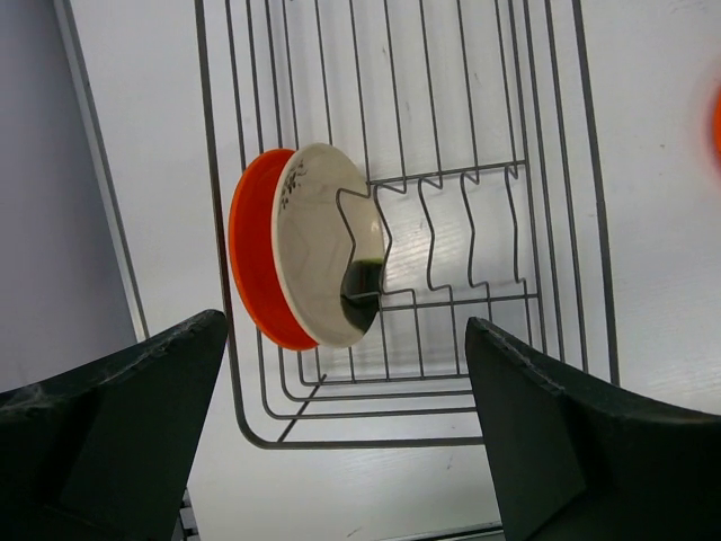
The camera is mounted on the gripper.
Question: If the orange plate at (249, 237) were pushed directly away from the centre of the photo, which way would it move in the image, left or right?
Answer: left

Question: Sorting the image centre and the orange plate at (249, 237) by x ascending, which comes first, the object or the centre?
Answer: the object

